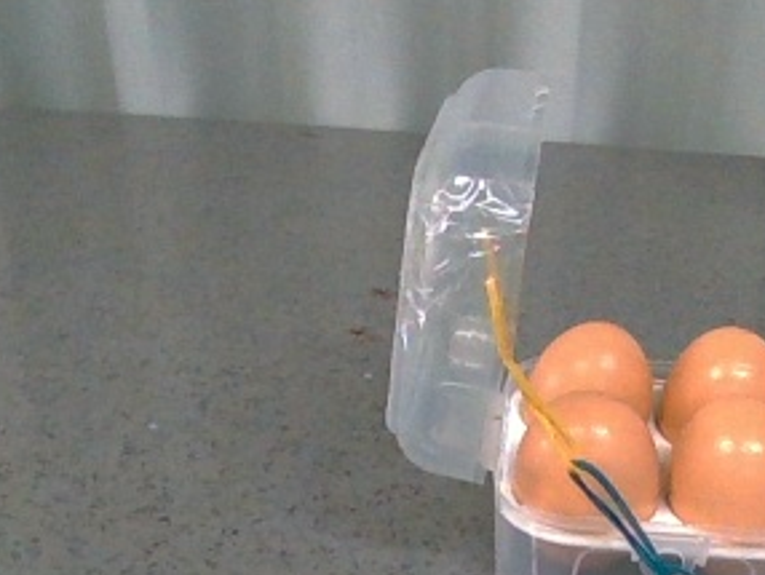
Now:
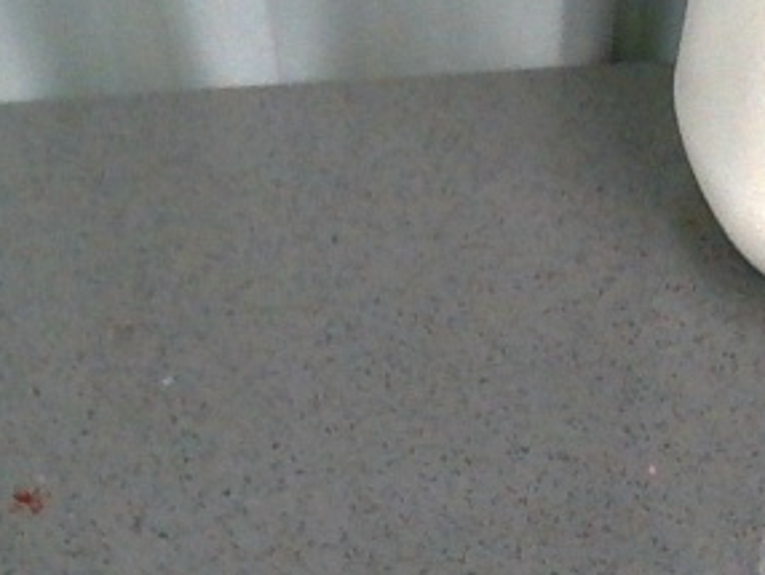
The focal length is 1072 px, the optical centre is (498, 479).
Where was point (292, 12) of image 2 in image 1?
[592, 87]
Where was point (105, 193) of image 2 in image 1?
hidden
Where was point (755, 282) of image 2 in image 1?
out of view
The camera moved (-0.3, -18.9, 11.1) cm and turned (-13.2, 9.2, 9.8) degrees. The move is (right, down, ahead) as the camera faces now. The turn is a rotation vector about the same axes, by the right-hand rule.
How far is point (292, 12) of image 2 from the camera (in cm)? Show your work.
Same point in image 1: (592, 87)
Lens distortion: small
Corrected for the turn = (592, 87) rotated by (13.2, -9.2, -9.8) degrees = (320, -223)
Disparity in y = -223 - 12 = -235 px
Pixels from centre = -223 - 479 = -702 px
Depth = (focal length · move down - pixels from centre · move ahead) / disparity = (1072 · (-18.9) - (-702) · 11.1) / (-235) = (-20260.8 - (-7792.2)) / (-235) = -12468.6 / (-235) = 53.1 cm
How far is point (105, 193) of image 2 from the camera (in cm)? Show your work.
Same point in image 1: hidden, so can't triangulate
Estimated depth ≈ 48.5 cm
